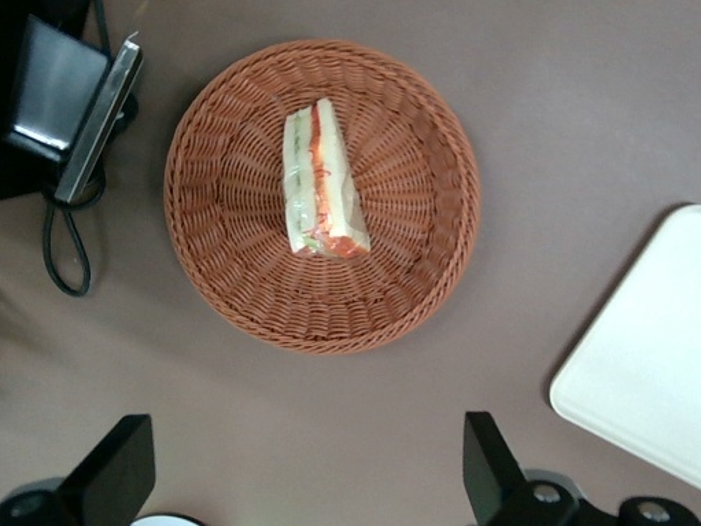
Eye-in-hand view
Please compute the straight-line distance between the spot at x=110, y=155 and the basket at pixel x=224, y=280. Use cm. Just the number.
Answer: 17.7
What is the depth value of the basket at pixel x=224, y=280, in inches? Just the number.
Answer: 21.4
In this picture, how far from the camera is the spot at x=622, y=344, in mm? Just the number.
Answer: 554
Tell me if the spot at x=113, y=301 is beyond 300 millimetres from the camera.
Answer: Yes.
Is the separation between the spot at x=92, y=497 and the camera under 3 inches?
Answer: No.
